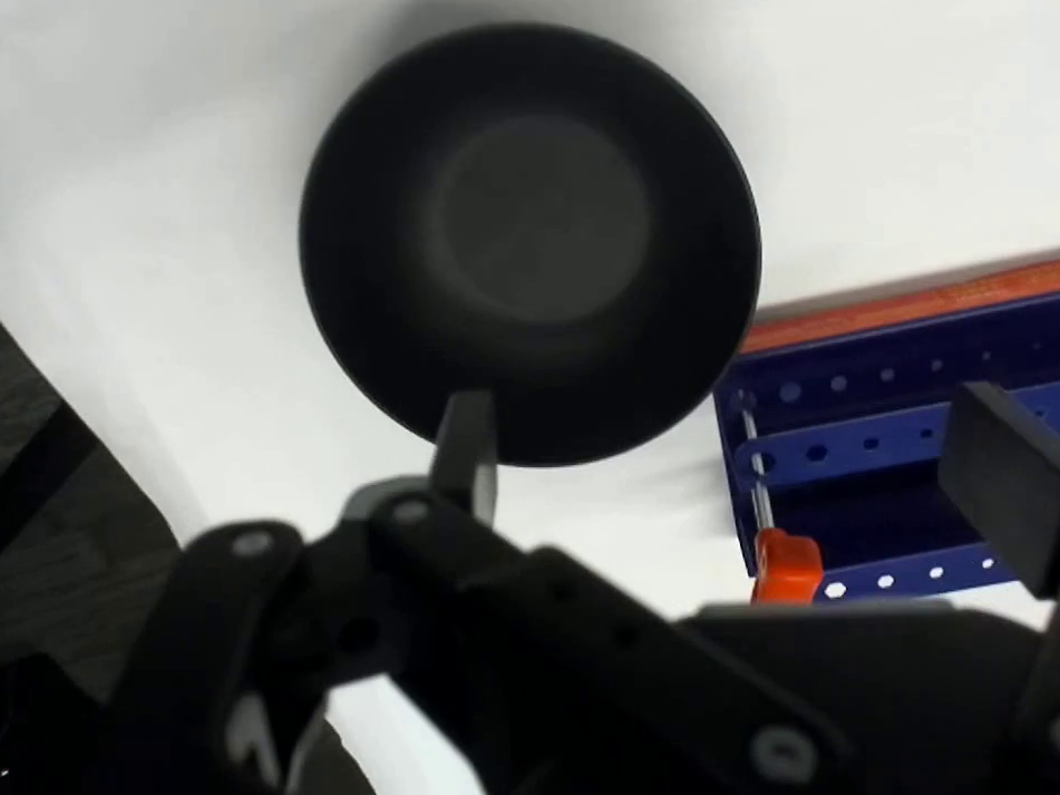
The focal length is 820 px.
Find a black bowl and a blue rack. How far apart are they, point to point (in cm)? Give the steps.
Black bowl: at (537, 216), depth ≈ 37.4 cm
Blue rack: at (877, 439), depth ≈ 36.0 cm
Difference in the image plane ≈ 18.2 cm
Depth difference = 37.4 - 36.0 = 1.4 cm
Straight-line distance = √(difference in the image plane² + depth difference²) = √(18.2² + 1.4²) = 18.3 cm
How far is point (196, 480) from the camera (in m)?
0.437
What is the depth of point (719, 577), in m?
0.476
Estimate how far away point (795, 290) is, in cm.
39.3
